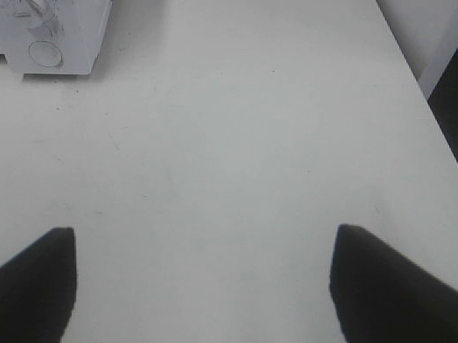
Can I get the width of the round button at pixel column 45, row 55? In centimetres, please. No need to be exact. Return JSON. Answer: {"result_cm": 4}
